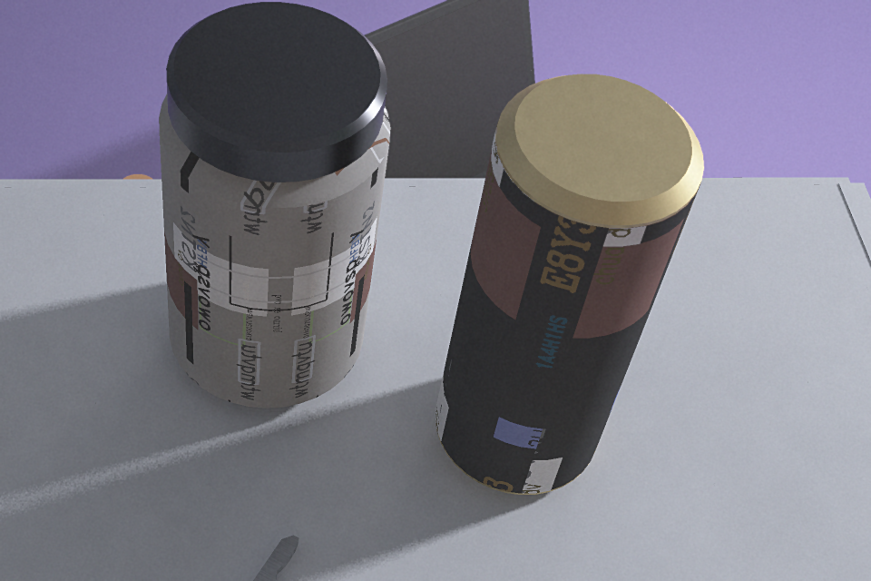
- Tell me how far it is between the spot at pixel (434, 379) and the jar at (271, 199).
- roughly 11.7 centimetres
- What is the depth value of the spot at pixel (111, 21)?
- roughly 140.7 centimetres
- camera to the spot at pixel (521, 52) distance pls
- roughly 127.6 centimetres
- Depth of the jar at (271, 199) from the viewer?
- roughly 35.6 centimetres
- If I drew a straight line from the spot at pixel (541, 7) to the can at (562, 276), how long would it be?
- roughly 120.9 centimetres
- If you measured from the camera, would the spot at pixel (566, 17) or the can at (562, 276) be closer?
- the can at (562, 276)
